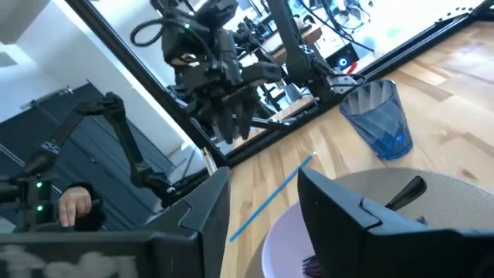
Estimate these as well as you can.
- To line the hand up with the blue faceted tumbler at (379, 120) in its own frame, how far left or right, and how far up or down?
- Move the gripper 190 millimetres right and 52 millimetres down.
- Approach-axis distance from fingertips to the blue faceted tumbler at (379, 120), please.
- Roughly 266 millimetres.
